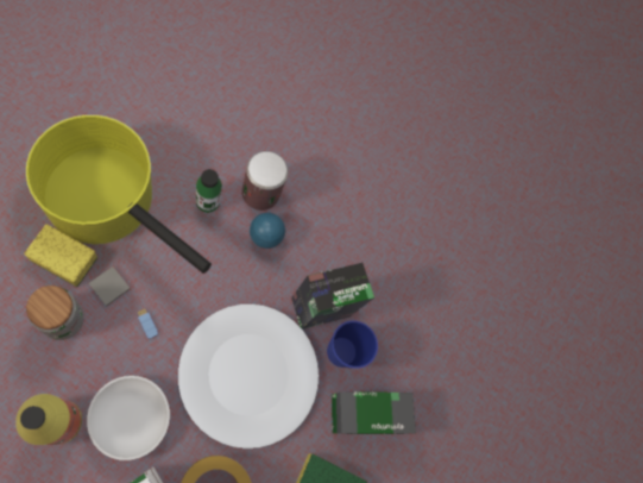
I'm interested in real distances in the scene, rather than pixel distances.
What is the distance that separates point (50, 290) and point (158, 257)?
0.209m

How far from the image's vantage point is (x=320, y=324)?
107.4 cm

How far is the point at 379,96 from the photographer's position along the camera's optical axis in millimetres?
1265

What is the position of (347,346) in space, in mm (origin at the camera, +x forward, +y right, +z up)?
(1076, 46, -189)

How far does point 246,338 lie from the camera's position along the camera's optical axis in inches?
41.00

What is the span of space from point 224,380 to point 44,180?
48.0 centimetres

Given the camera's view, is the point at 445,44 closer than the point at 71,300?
No

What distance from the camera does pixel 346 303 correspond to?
94.1cm

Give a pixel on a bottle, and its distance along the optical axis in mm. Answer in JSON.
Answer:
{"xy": [208, 190], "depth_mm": 1021}

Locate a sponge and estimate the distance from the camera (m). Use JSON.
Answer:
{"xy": [61, 255], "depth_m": 0.982}

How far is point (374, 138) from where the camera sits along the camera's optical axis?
1.230 meters

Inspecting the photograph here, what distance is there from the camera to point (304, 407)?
101.6cm

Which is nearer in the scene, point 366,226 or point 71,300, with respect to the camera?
point 71,300

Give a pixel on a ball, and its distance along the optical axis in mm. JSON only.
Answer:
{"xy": [268, 230], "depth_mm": 1049}

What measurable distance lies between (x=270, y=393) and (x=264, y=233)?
0.905ft

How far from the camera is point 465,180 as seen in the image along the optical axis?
4.078 ft

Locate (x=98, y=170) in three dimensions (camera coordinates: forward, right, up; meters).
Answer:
(1.080, -0.417, 0.132)

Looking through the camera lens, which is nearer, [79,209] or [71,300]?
[71,300]

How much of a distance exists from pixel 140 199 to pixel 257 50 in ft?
1.496

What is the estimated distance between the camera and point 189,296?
41.22 inches
